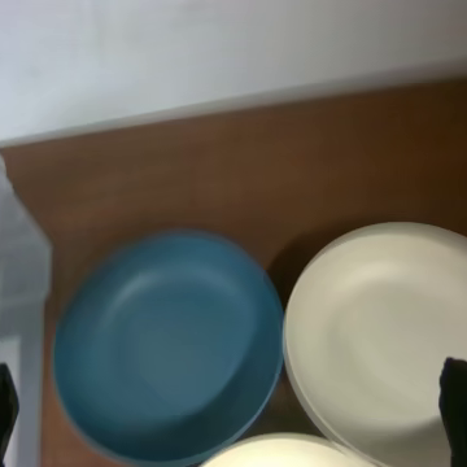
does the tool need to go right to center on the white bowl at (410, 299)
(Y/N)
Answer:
Y
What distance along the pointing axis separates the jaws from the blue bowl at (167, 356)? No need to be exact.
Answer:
roughly 24 cm
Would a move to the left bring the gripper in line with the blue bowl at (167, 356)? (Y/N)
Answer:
Y
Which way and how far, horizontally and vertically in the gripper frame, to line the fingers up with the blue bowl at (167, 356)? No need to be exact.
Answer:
left by 5 cm / down by 20 cm
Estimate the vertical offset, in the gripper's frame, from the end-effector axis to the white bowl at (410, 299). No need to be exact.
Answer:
down by 15 cm
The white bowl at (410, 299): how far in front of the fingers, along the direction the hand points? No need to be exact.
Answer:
roughly 27 cm
